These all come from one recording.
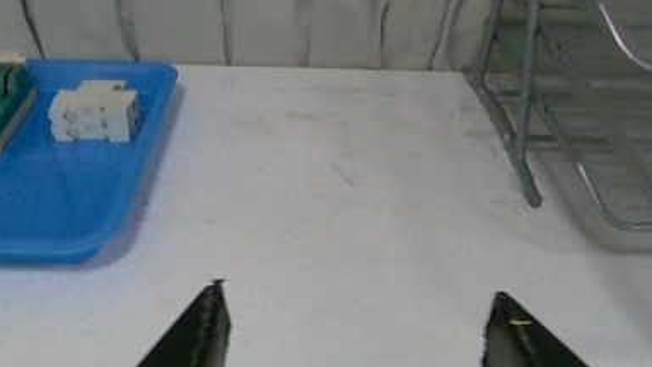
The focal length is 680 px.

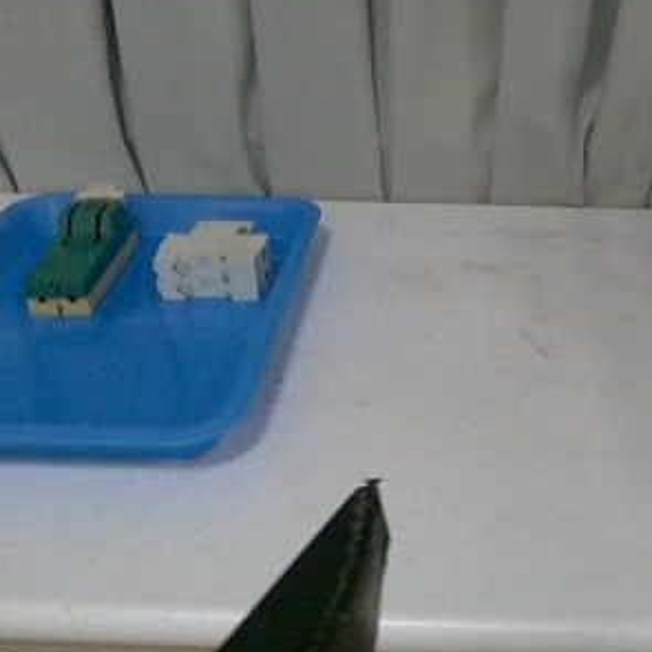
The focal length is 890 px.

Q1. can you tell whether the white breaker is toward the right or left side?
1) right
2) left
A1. 2) left

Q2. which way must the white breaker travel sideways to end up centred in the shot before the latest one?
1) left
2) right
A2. 2) right

